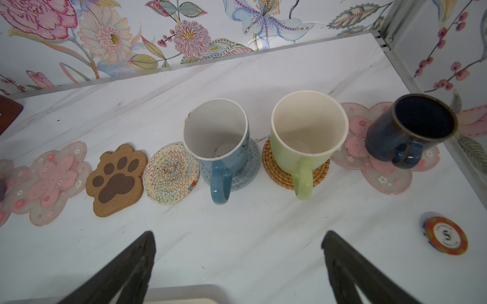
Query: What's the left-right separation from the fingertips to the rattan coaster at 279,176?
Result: right: 0.072 metres
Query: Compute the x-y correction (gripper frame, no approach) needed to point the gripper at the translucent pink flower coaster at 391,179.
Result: right: 0.231 metres, then down: 0.071 metres
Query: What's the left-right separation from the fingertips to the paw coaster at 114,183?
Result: left: 0.221 metres
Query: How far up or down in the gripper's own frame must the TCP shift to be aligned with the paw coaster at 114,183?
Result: down: 0.113 metres
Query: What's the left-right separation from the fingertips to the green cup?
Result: right: 0.102 metres
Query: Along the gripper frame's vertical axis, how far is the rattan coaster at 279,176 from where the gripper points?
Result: down: 0.081 metres
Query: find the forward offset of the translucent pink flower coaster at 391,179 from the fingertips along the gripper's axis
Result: 0.138 metres
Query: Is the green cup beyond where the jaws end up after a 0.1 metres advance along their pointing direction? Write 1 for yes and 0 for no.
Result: 1
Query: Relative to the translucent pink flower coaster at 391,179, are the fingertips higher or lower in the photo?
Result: lower
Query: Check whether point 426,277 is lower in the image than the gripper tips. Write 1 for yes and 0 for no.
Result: 1
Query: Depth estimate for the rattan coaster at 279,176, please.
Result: 0.275 metres
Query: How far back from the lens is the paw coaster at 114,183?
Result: 0.311 metres
